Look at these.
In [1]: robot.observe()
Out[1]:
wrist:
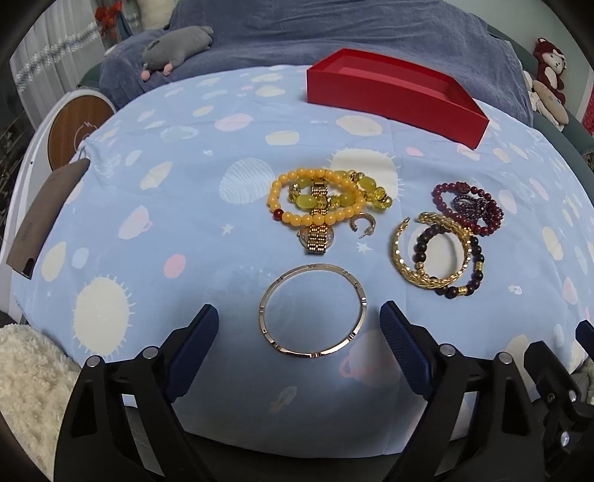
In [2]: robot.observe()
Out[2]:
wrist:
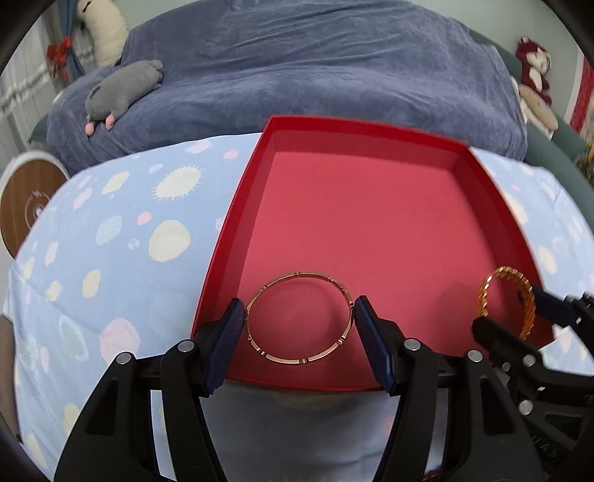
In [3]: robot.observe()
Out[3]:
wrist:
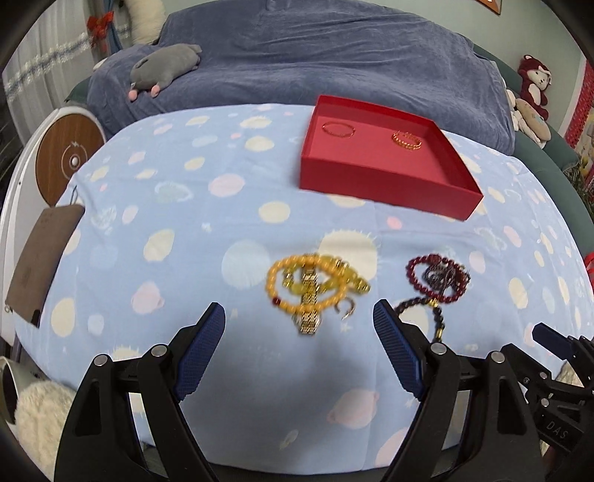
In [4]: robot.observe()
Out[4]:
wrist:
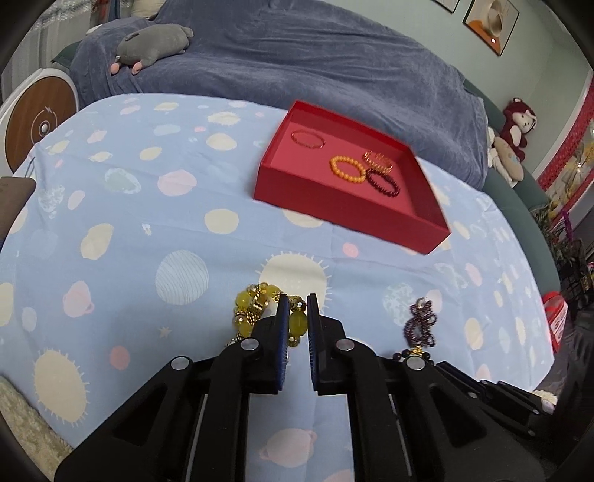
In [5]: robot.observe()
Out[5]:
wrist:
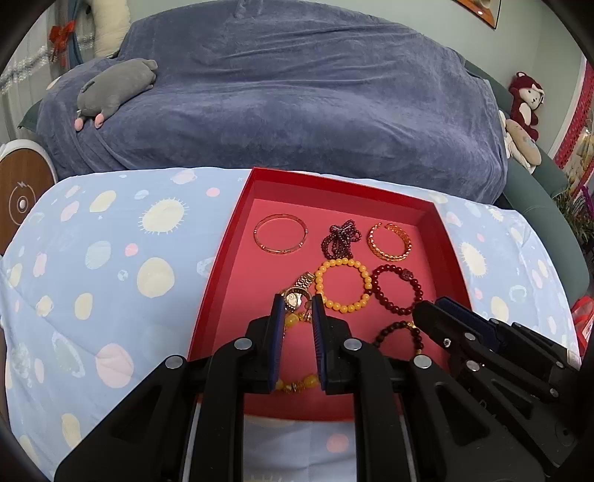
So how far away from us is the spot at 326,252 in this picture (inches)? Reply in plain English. Somewhere near 9.8 inches.
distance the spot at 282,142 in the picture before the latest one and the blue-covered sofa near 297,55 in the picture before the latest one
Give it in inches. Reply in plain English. About 37.9 inches apart.
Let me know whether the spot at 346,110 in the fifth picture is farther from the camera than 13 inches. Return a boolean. true
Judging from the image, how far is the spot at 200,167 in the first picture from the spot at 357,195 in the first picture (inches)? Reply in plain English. About 5.7 inches apart.
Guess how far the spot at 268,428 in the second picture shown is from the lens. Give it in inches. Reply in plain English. It's 4.1 inches away.
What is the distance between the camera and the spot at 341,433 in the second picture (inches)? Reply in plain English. It's 3.9 inches away.
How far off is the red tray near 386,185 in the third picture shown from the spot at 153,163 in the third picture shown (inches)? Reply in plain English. Best guess: 14.1 inches.
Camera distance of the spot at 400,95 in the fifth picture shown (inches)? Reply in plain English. The spot at 400,95 in the fifth picture shown sits about 32.8 inches away.
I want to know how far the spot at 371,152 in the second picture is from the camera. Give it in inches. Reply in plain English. Its depth is about 9.6 inches.
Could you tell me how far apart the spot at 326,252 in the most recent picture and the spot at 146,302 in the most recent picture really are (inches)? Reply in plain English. Just about 7.8 inches.
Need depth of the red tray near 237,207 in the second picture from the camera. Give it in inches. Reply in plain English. It's roughly 6.0 inches from the lens.
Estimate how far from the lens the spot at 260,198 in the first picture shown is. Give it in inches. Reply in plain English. Roughly 6.7 inches.
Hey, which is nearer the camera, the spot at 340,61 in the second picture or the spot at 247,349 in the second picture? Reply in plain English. That would be the spot at 247,349 in the second picture.
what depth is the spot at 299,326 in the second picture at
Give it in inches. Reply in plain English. Depth: 5.6 inches.
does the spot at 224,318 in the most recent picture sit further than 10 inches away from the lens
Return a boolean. false
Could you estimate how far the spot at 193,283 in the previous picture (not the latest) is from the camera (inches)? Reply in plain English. About 6.8 inches.
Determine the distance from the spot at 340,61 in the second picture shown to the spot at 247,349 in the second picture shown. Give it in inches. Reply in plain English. Approximately 41.1 inches.
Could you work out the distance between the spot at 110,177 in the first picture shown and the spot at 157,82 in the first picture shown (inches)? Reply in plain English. Roughly 35.5 inches.
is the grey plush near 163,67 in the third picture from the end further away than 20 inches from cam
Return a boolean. true
